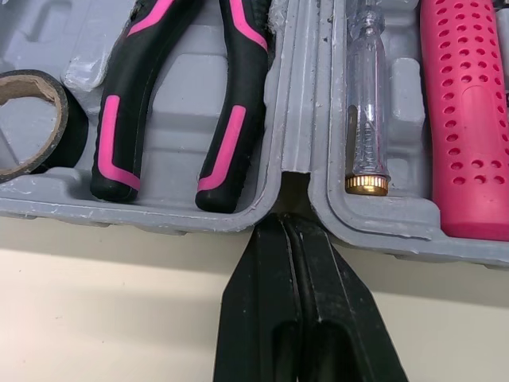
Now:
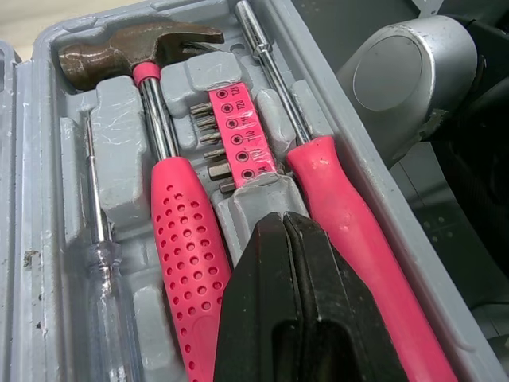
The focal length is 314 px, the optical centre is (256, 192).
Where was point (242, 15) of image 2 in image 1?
out of view
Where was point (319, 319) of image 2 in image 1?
on the gripper
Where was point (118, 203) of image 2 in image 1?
out of view
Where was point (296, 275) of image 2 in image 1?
on the gripper
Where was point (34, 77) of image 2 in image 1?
out of view
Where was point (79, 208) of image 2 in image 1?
out of view
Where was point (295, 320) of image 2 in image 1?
on the gripper
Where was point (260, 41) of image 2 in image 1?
out of view
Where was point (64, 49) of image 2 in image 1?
out of view
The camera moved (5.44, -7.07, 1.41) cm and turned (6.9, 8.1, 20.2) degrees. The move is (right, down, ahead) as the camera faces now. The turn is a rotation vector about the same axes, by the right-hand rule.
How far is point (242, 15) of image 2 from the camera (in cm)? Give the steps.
Match in image 1: out of view, so can't triangulate
Depth by eye ≈ 14.5 cm
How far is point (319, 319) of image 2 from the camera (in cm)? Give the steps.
Match in image 1: it moves with the camera, so can't triangulate
Depth by eye ≈ 5.6 cm
